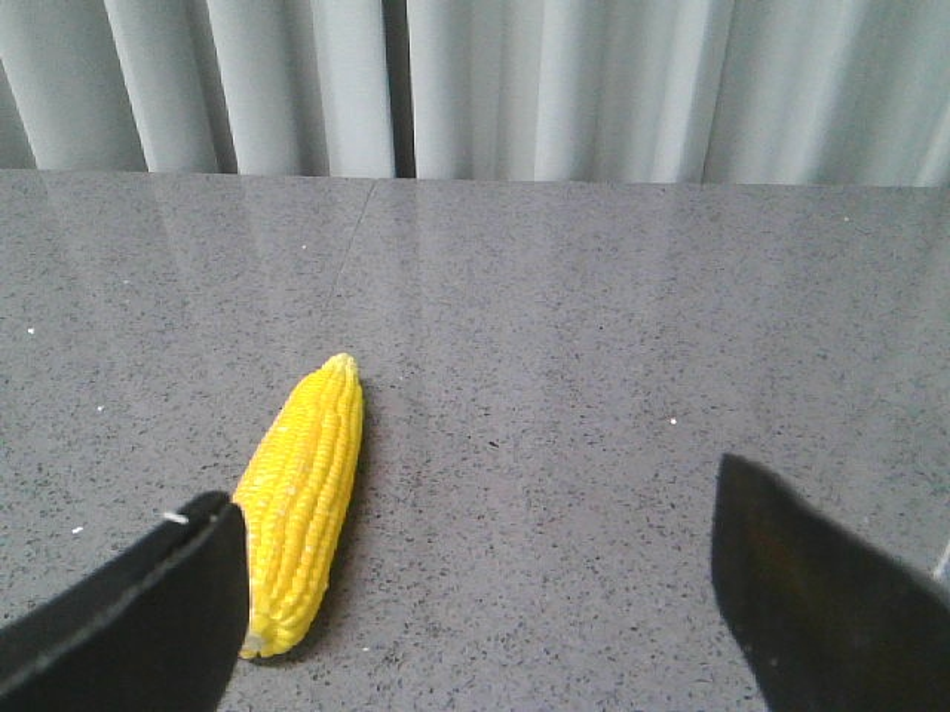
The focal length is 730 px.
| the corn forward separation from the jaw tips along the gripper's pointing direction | 17.9 centimeters |
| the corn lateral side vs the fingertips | left |
